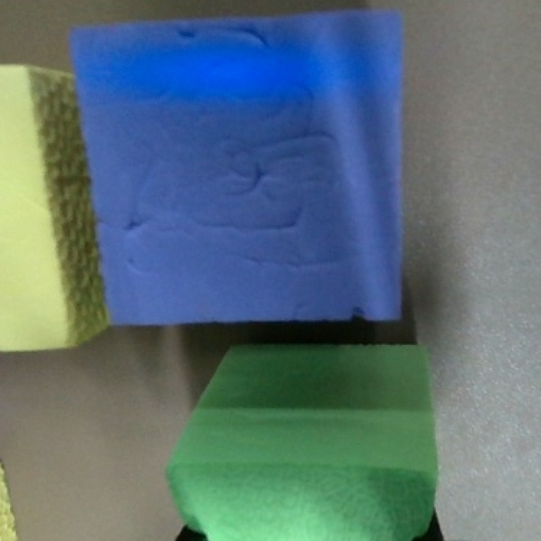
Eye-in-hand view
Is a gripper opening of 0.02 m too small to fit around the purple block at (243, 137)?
Yes
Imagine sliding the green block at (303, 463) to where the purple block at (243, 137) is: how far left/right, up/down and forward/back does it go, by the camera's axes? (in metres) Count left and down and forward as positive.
[0.010, -0.065, -0.013]
